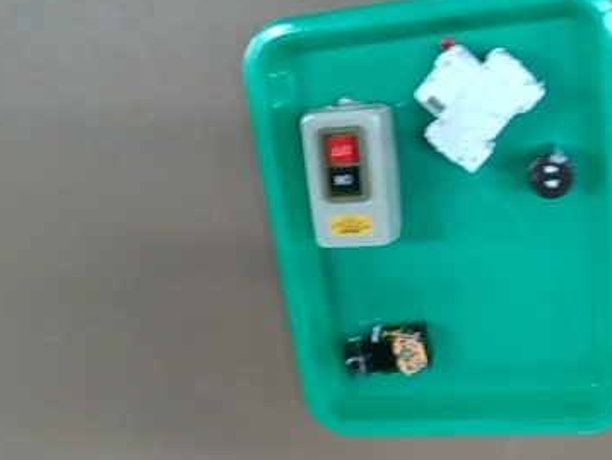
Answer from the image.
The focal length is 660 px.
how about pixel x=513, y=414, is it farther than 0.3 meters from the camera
yes
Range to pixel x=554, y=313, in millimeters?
Close to 488 millimeters.
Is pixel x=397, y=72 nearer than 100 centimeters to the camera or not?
yes
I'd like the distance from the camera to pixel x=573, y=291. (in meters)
Looks like 0.478 meters.
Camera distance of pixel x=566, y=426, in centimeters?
It's about 48.8 centimeters away.
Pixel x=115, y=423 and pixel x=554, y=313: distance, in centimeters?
Around 42.5 centimeters.
